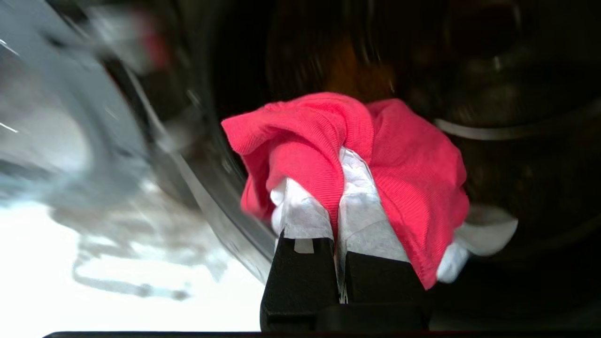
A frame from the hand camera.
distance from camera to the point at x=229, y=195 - 49.3 cm
